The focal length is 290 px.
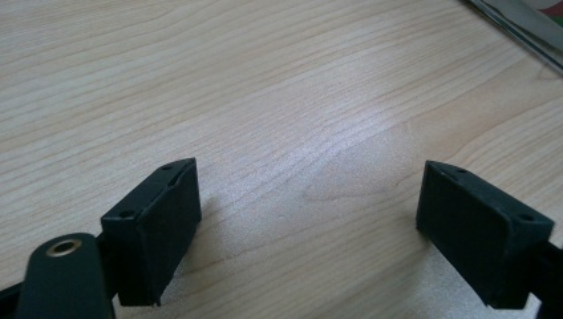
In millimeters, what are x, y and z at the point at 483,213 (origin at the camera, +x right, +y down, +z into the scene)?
(46, 12, 65)

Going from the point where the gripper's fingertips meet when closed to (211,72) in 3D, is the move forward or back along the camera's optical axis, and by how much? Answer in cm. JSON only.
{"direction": "forward", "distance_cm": 2.2}

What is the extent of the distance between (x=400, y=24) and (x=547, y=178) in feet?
0.324

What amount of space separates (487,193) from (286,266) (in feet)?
0.198

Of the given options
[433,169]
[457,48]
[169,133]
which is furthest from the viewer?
[457,48]

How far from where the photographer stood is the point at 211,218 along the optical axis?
0.332 feet

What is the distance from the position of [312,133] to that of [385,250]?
52mm

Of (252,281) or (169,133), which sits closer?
(252,281)

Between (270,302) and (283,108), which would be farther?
(283,108)

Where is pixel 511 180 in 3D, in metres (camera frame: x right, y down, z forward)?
(0.088, 0.008, 0.110)

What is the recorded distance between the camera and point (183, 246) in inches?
3.06

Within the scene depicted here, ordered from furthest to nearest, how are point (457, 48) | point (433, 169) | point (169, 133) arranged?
1. point (457, 48)
2. point (169, 133)
3. point (433, 169)

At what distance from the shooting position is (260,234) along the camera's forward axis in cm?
9.9

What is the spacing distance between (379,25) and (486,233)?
125 mm

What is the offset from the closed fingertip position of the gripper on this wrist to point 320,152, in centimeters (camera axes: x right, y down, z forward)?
(0.6, -1.0, 0.1)

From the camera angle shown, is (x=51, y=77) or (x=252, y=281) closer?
(x=252, y=281)

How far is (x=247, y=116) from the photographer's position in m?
0.123

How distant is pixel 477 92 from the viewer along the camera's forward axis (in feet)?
0.430

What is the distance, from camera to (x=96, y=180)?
0.108m

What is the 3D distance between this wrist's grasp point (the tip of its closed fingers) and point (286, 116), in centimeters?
2.9

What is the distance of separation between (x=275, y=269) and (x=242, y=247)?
0.013 meters

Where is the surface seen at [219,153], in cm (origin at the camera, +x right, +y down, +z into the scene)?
(-2.4, -0.2, 11.4)

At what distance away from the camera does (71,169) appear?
0.110 m

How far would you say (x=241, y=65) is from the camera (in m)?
0.138

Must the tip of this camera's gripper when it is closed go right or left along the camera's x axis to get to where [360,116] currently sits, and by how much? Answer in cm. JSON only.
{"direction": "right", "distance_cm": 2.4}

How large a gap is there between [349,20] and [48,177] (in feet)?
0.514

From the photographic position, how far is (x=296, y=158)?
0.113 meters
